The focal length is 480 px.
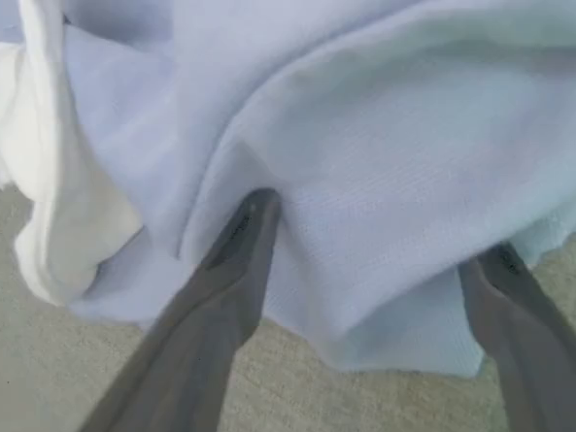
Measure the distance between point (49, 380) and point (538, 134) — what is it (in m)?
0.225

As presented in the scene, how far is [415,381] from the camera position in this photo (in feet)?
0.391

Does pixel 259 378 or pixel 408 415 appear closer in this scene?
pixel 408 415

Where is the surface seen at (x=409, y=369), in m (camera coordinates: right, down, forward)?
(0.029, 0.036, 0.115)

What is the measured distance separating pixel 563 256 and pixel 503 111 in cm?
3.9

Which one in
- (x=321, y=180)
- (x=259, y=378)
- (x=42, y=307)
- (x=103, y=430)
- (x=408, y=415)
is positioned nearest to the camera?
(x=103, y=430)

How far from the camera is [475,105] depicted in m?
0.081

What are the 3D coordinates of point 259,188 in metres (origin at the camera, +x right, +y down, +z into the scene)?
(-0.006, -0.006, 0.101)

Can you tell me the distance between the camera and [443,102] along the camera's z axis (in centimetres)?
8.2

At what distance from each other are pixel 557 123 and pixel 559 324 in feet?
0.112

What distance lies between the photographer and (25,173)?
0.467ft

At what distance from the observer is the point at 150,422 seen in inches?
2.67

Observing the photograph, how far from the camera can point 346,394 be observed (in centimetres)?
13.1

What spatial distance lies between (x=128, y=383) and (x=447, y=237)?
0.056 metres

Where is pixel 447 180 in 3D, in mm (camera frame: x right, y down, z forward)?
(30, -7, 86)

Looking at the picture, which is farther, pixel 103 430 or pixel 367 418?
pixel 367 418

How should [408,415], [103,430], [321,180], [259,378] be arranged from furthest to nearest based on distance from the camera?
[259,378], [408,415], [321,180], [103,430]

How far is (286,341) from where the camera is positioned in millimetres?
144

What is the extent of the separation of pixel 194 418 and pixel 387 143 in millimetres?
54

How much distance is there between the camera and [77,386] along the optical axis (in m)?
0.211

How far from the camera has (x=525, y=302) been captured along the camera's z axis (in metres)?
0.077

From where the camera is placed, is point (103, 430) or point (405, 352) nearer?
point (103, 430)
